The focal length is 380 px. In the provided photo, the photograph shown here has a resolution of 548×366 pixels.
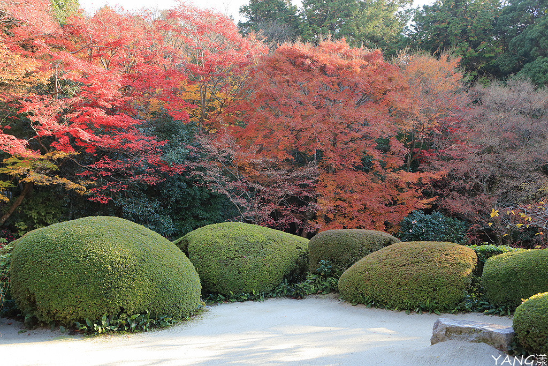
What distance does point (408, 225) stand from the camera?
459 inches

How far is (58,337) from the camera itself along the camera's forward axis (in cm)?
416

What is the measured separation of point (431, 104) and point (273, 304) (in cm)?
1098

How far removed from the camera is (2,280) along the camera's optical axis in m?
4.80

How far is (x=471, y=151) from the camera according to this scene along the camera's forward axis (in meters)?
12.1

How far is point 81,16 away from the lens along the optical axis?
422 inches

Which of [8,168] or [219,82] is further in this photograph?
[219,82]

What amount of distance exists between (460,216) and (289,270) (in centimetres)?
850

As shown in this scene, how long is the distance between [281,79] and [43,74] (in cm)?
582

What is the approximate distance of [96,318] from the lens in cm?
430

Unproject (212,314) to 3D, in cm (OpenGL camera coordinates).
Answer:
(-86, -183, -534)

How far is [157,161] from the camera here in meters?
10.4

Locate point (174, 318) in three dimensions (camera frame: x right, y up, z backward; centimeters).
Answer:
(-125, -168, -479)

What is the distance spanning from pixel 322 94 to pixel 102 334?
828 cm

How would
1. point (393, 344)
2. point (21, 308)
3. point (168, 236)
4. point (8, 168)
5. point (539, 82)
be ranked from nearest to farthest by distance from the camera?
point (393, 344) → point (21, 308) → point (8, 168) → point (168, 236) → point (539, 82)

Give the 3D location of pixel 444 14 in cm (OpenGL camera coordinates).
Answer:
(877, 862, -1969)

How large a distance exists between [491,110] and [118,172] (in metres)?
12.6

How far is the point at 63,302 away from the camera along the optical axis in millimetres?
4234

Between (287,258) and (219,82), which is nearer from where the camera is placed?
(287,258)

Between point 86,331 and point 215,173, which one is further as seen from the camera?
point 215,173

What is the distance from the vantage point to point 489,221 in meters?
11.9

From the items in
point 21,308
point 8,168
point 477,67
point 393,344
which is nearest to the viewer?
point 393,344

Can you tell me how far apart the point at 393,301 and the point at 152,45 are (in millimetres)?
12008
